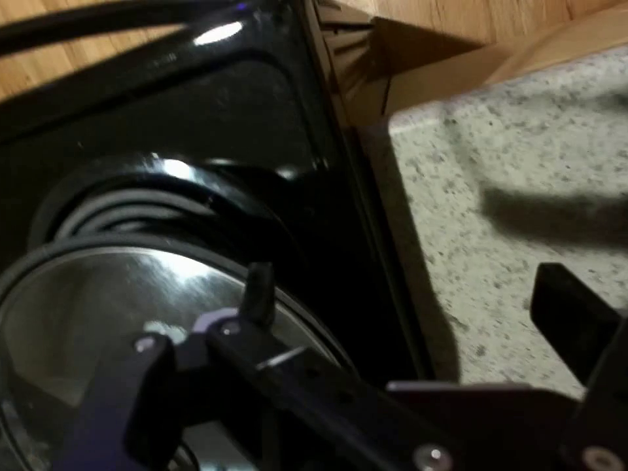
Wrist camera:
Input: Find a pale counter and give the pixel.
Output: (x=477, y=288)
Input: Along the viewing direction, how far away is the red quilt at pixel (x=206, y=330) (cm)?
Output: not in view
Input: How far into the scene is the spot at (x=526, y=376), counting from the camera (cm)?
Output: 40.2
